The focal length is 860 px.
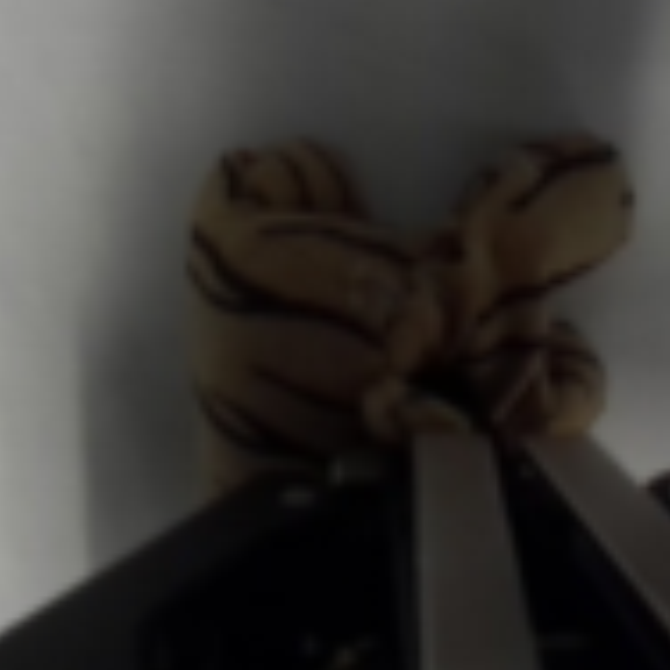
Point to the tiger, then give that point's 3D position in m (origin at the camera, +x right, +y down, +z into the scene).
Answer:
(395, 324), at (0.009, -0.002, 0.141)

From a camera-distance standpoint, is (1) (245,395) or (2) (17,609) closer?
(1) (245,395)

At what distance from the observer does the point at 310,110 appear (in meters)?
0.17

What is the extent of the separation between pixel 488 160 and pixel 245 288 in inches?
2.58

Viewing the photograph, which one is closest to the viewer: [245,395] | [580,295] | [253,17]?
[245,395]

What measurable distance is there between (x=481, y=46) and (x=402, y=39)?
1.6cm

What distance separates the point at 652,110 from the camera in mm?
181

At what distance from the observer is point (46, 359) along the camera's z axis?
0.18 meters

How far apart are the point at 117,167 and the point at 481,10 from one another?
80 millimetres

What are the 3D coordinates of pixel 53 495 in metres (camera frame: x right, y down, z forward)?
(-0.064, 0.037, 0.193)

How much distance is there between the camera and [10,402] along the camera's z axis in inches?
7.34

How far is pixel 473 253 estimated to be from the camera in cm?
15.2

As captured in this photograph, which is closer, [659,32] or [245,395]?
[245,395]

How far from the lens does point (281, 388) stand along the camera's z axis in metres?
0.14

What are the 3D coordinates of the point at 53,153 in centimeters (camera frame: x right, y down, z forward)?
(-5.9, -3.8, 17.3)

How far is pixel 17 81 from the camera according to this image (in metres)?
0.17

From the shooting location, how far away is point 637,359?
0.20m

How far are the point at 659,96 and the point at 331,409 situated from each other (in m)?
0.10
